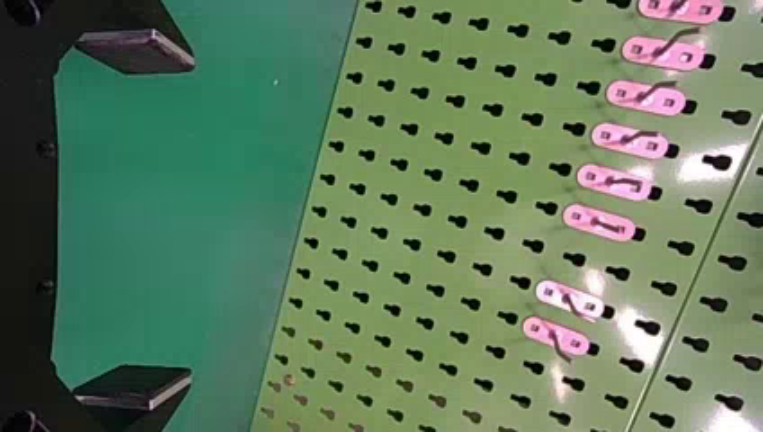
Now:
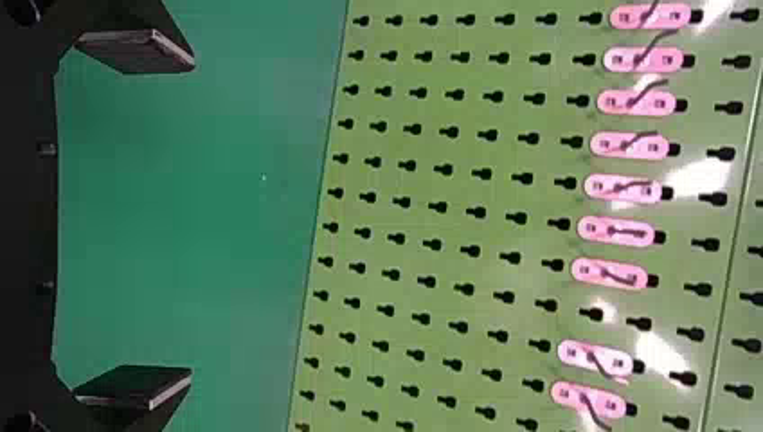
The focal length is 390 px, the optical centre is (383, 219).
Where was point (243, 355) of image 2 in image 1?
[240, 254]
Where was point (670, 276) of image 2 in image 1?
[656, 231]
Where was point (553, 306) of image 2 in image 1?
[539, 248]
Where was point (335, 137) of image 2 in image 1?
[350, 56]
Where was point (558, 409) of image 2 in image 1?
[527, 341]
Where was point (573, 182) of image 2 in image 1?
[581, 129]
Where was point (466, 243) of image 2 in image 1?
[466, 178]
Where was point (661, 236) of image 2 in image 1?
[657, 192]
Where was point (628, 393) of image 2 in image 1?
[594, 334]
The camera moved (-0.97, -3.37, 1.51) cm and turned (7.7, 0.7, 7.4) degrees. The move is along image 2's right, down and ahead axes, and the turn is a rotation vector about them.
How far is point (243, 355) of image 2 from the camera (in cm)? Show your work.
Match in image 1: (240, 254)
Lens distortion: small
With the camera's turn undone = (240, 254) rotated by (-7.7, -0.7, -7.4) degrees = (240, 327)
Disparity in y = 327 - 355 = -28 px
Pixels from centre = 327 - 219 = 108 px
Depth = (focal length × move down - pixels from centre × move ahead) / disparity = (390 × (-3.37) - 108 × 1.51) / (-28) = (-1314.3 - 163.08) / (-28) = -1477.38 / (-28) = 52.8 cm
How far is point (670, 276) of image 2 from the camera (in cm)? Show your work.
Match in image 1: (656, 231)
Lens distortion: small
With the camera's turn undone = (656, 231) rotated by (-7.7, -0.7, -7.4) degrees = (654, 248)
Disparity in y = 248 - 276 = -28 px
Pixels from centre = 248 - 219 = 29 px
Depth = (focal length × move down - pixels from centre × move ahead) / disparity = (390 × (-3.37) - 29 × 1.51) / (-28) = (-1314.3 - 43.79) / (-28) = -1358.09 / (-28) = 48.5 cm
